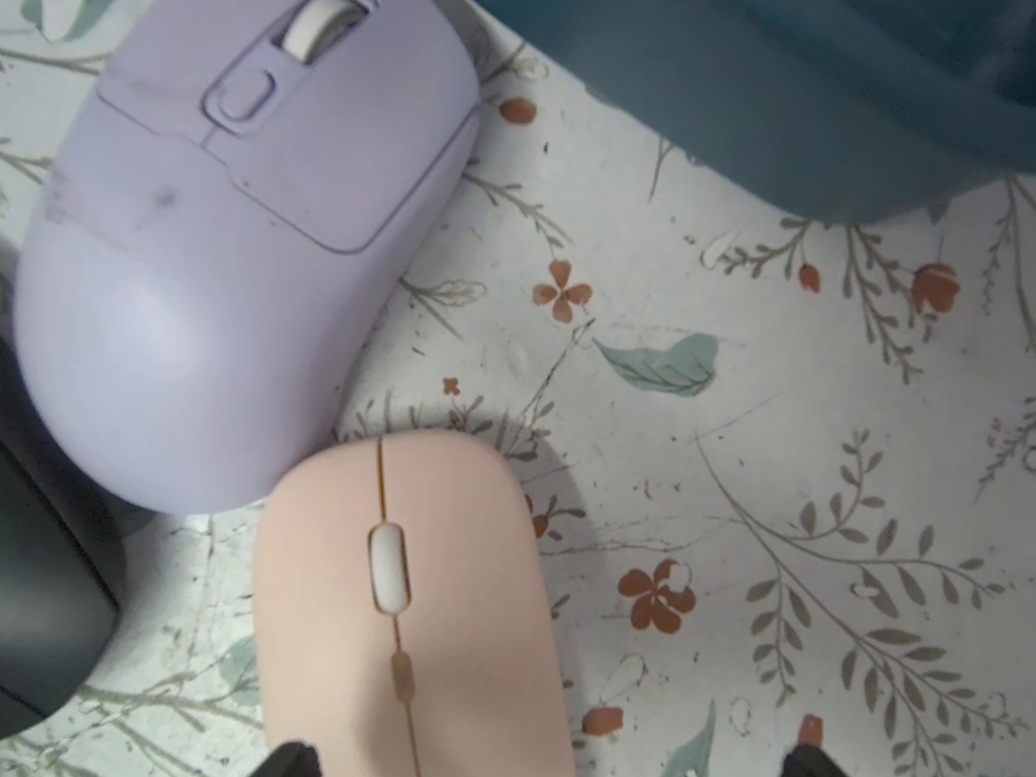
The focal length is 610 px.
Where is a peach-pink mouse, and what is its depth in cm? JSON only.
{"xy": [422, 676], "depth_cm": 11.9}
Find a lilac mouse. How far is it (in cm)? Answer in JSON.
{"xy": [251, 281], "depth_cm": 10.1}
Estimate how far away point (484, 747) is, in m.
0.122
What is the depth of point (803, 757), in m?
0.091
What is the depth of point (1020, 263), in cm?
14.7
